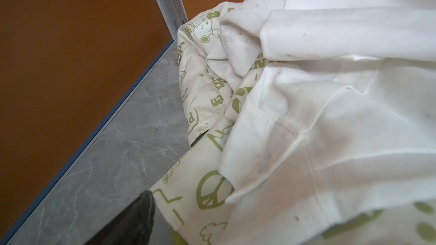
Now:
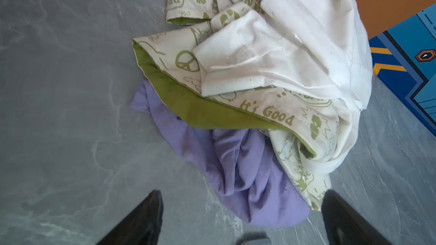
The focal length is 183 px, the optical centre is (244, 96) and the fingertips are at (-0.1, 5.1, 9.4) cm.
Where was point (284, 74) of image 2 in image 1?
[385, 147]
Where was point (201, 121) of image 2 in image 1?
out of view
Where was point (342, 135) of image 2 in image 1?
out of view
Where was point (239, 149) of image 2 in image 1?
out of view
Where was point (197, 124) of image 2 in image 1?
out of view
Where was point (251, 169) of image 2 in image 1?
out of view
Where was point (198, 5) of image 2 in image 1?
[216, 108]
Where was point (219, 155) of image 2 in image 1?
out of view
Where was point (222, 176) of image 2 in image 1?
out of view
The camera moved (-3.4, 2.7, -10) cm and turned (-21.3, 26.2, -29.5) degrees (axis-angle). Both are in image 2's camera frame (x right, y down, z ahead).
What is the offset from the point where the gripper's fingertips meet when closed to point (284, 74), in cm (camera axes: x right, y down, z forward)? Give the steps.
Same point in image 1: (385, 147)
Lens distortion: small
Corrected for the turn = (385, 147) rotated by (21.3, -26.2, 29.5) degrees = (262, 107)
Shift in y = 107 - 74 = 33 px
Pixels from centre = 107 - 96 = 11 px
Depth = (focal length * move down - pixels from centre * move ahead) / shift = (183 * 2.7 - 11 * (-10)) / 33 = (494.1 - (-110)) / 33 = 604.1 / 33 = 18.3 cm
Right of the camera ≈ 4.0 cm
Down from the camera ≈ -2.0 cm
From the fingertips = (right, down, depth) - fingertips = (4.0, -2.0, 18.3) - (-0.1, 5.1, 9.4) = (4.1, -7.1, 8.9) cm
Between the fingers? no
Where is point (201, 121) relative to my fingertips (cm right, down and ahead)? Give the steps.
Same point in image 1: out of view, so can't triangulate
Depth ≈ 17.0 cm
Right of the camera = (x - centre x) * depth / focal length = (201 - 244) * 17.0 / 183 = -4.0 cm
Down from the camera = (y - centre y) * depth / focal length = (121 - 96) * 17.0 / 183 = 2.3 cm
From the fingertips = (right, down, depth) - fingertips = (-4.0, 2.3, 17.0) - (-0.1, 5.1, 9.4) = (-3.9, -2.8, 7.6) cm
Between the fingers? no
